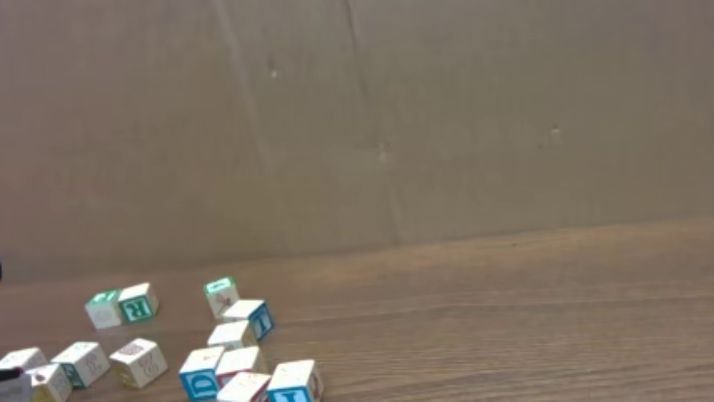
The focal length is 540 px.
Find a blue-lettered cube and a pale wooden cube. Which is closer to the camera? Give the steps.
Blue-lettered cube: at (294, 387), depth ≈ 38.5 cm
Pale wooden cube: at (139, 362), depth ≈ 46.7 cm
Comparison: 38.5 < 46.7
Closer: blue-lettered cube
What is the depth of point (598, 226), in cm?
60.4
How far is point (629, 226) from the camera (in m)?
0.589
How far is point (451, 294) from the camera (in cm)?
52.5
